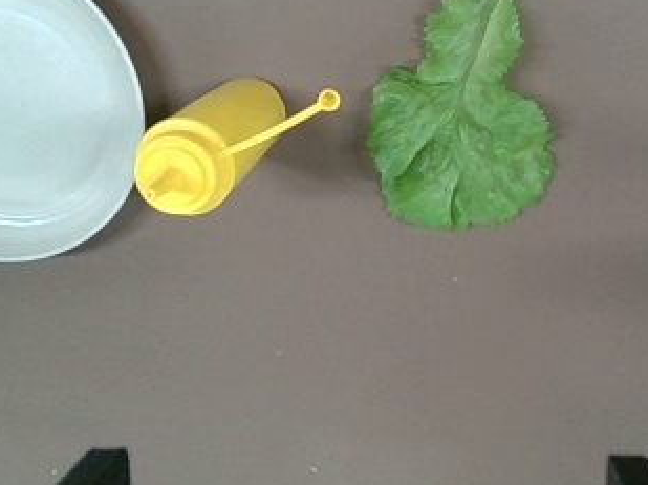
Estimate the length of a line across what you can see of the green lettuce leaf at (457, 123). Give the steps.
Real span ≈ 14.0 cm
Edge pixels: (442, 5), (471, 225)
Span in the image = sqrt((471 - 442)^2 + (225 - 5)^2) = 222 px
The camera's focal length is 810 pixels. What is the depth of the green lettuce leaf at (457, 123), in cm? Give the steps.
Depth = focal length * real span / span in the image = 810 * 14.0 / 222 = 51.1 cm
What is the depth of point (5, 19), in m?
0.498
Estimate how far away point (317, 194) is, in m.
0.529
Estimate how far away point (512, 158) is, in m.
0.505
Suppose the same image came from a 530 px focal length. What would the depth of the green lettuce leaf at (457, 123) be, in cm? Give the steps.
Depth = focal length * real span / span in the image = 530 * 14.0 / 222 = 33.4 cm
